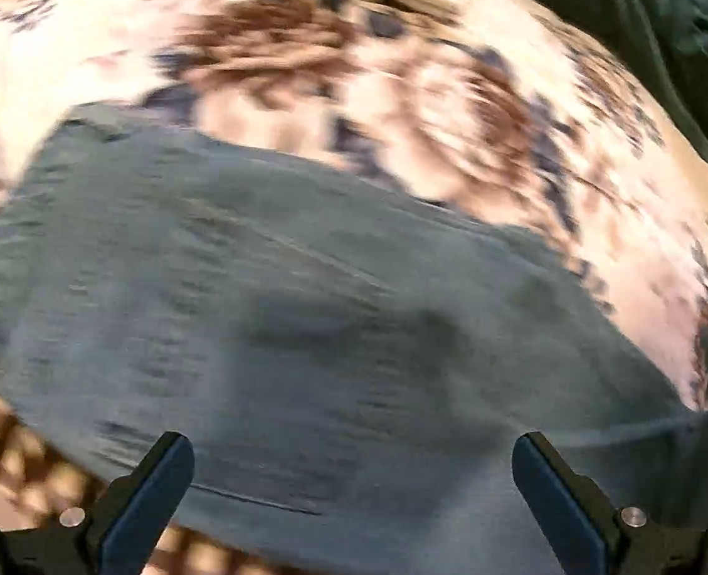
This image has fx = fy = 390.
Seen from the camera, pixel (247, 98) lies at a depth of 26 centimeters.
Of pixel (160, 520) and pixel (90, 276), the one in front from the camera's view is pixel (160, 520).
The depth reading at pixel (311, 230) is 21 centimeters.
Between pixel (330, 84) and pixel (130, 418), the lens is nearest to pixel (130, 418).
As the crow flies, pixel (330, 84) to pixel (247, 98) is 7 centimeters.
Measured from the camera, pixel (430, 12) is 33 centimeters away.
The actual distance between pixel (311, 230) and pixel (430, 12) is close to 31 centimeters.
